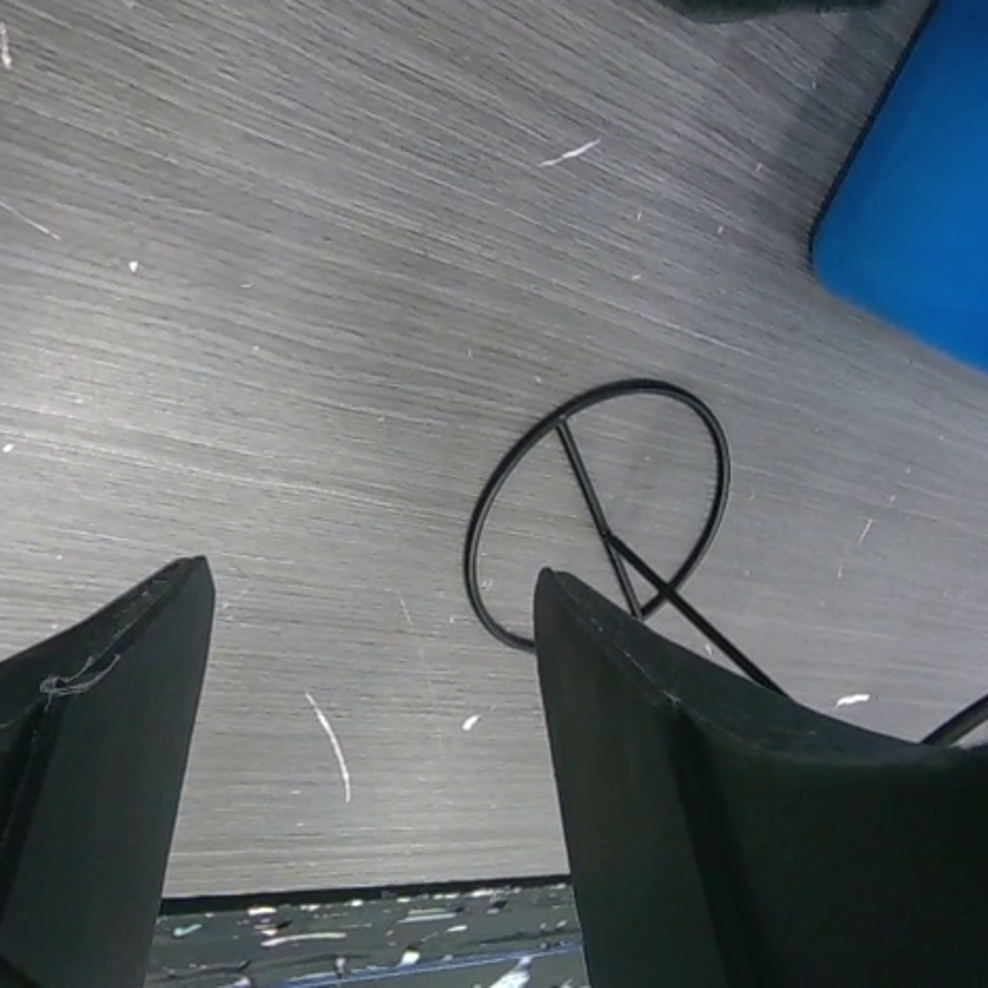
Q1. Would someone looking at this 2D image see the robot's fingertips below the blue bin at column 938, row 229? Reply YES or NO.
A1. YES.

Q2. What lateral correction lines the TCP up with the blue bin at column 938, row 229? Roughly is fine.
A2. Best guess: 8 in right.

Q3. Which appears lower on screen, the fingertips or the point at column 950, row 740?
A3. The point at column 950, row 740 is lower in the picture.

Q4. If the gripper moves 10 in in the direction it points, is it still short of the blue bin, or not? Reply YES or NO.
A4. NO

